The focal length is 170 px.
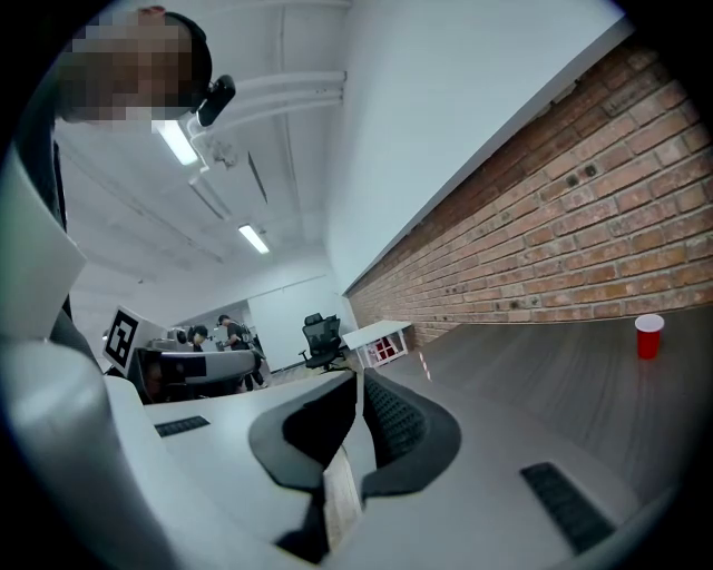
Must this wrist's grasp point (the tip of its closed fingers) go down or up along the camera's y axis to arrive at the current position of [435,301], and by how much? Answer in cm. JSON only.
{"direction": "down", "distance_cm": 6.4}

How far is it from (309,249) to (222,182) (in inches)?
128.91

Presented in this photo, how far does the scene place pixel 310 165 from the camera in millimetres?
2153

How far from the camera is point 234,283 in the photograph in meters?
4.19

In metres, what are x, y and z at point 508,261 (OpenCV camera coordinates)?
(0.632, -0.102, 0.583)

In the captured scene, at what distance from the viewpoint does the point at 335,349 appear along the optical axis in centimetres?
309.6

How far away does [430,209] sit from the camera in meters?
0.86

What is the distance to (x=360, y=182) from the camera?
1393 mm

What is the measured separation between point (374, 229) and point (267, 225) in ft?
10.36

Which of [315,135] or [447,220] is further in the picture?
[315,135]

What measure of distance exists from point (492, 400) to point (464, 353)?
308 mm

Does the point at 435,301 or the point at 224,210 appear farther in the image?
the point at 224,210

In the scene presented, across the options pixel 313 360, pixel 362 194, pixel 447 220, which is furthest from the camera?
pixel 313 360

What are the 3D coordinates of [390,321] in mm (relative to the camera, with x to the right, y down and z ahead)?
(379, 449, 2054)

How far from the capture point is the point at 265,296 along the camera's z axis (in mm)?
4326

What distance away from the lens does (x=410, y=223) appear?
991 millimetres

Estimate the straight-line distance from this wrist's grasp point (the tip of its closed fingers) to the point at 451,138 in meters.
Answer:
0.82

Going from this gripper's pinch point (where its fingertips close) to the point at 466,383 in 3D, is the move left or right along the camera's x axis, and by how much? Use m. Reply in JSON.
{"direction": "right", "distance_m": 0.326}

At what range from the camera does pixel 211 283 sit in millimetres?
4021

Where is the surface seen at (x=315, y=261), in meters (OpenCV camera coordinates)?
(-1.250, -0.681, 4.713)

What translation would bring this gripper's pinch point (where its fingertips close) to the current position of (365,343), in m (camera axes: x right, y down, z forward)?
(0.062, 0.474, 1.372)

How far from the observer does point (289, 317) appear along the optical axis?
14.284 feet

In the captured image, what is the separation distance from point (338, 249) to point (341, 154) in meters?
1.79

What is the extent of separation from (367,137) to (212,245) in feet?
14.53

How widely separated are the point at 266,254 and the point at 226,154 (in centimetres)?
345.8

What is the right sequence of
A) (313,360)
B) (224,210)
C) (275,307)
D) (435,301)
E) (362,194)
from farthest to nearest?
1. (275,307)
2. (313,360)
3. (224,210)
4. (362,194)
5. (435,301)
